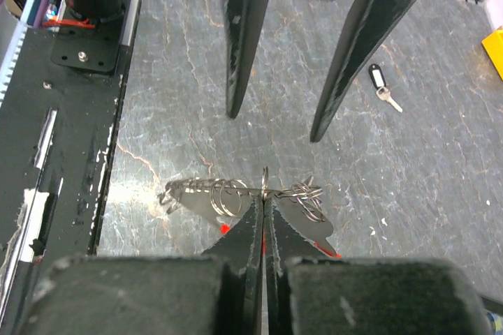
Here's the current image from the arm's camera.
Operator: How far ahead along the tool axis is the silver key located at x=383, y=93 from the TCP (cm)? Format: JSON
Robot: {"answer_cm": 32.7}
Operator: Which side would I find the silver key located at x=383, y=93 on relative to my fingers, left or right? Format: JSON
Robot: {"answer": "right"}
